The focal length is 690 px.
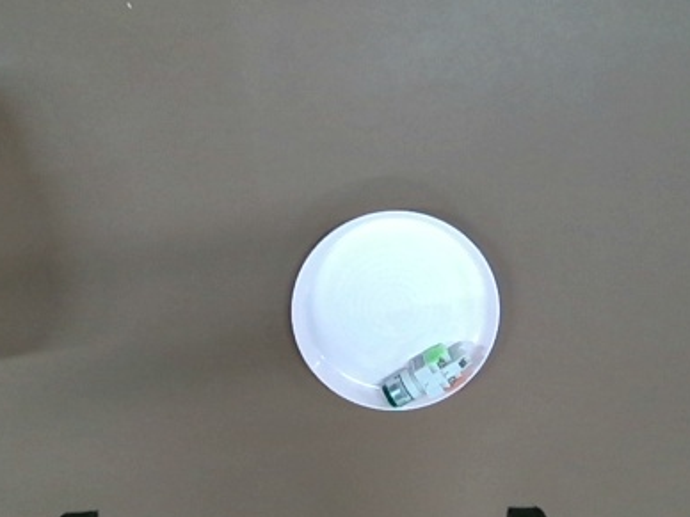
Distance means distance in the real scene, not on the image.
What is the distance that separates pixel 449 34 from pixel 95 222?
353mm

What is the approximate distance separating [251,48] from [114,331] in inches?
11.32

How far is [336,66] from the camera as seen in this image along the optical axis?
588 millimetres

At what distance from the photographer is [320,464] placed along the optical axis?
2.175 ft

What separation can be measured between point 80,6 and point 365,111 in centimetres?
25.7

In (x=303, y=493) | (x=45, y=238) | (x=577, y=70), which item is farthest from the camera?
(x=303, y=493)

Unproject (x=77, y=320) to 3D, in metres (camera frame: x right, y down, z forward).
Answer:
(-0.251, 0.058, 0.644)

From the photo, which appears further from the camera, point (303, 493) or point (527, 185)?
point (303, 493)

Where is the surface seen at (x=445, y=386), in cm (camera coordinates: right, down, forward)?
(8.9, 11.4, 60.9)

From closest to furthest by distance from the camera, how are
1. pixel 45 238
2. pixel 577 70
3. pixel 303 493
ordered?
pixel 577 70 → pixel 45 238 → pixel 303 493

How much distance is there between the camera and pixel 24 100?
23.77 inches

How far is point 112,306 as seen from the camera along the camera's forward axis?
2.098 feet

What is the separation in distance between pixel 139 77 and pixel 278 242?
186mm

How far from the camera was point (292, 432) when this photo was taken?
658 mm

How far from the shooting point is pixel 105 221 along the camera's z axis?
2.044 ft

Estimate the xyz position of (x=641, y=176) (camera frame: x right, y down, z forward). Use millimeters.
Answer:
(257, -71, 596)

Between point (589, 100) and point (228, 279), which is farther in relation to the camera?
point (228, 279)

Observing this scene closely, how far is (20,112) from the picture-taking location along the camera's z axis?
0.606m

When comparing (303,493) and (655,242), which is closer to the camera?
(655,242)

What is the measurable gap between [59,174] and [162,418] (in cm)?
24.6

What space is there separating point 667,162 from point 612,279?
0.112m

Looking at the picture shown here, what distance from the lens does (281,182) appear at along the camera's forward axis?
610mm

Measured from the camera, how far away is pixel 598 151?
1.945ft
